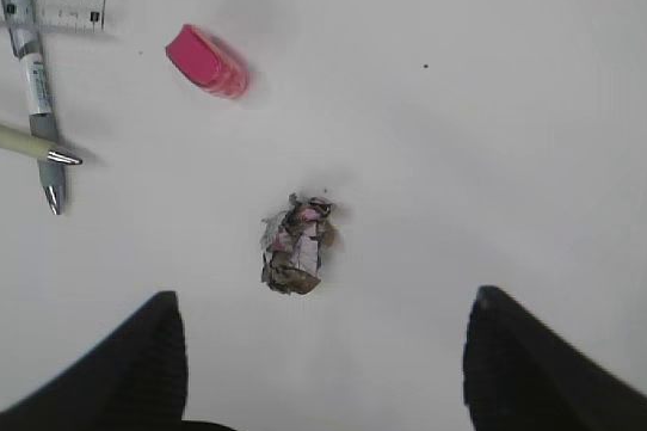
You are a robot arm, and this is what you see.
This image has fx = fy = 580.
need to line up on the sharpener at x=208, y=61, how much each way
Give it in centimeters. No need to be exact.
5 to the left, 1 up

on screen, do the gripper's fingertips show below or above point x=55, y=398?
above

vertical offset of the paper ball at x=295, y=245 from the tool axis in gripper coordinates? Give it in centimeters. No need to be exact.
7 down

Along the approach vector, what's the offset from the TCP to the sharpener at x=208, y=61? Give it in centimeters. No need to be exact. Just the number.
18

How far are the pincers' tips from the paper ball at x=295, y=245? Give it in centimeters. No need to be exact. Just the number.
17

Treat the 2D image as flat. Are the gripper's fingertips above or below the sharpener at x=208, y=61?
below

